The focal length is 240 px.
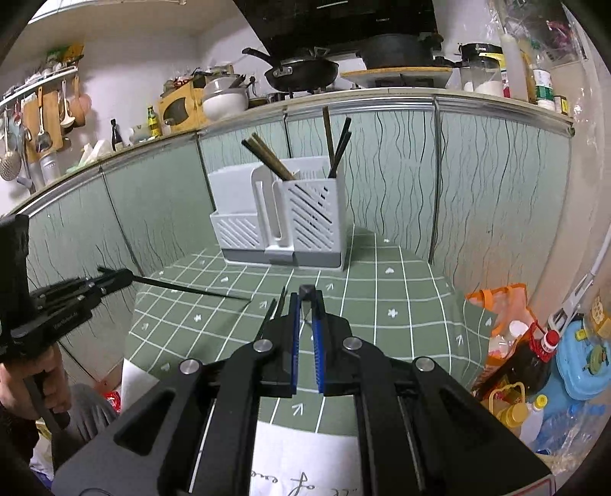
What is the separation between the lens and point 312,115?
0.617 m

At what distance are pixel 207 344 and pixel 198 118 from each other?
3.825 feet

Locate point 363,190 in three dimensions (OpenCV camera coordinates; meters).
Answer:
(0.177, -0.158, 0.663)

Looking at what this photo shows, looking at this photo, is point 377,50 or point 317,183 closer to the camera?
point 317,183

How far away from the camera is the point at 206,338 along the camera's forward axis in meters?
0.298

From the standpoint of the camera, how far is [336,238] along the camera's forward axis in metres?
0.366

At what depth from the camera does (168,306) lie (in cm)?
36.5

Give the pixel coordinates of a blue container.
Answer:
[573, 366]

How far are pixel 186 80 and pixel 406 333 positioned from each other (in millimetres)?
1428

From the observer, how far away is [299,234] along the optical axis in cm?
38.0

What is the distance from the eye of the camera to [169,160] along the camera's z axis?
2.551 ft

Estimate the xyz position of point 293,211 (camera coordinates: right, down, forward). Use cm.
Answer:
(-1.4, -5.0, 36.1)

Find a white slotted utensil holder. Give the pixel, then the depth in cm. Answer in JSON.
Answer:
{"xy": [278, 221], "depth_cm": 37.9}

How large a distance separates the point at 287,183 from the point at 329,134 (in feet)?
0.330

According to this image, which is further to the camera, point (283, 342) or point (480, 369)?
point (480, 369)

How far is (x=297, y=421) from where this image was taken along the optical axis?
189 millimetres

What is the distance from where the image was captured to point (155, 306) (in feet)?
1.206

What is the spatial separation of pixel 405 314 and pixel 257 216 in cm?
27.5

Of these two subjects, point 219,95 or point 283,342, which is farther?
point 219,95

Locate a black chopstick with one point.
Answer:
(191,290)
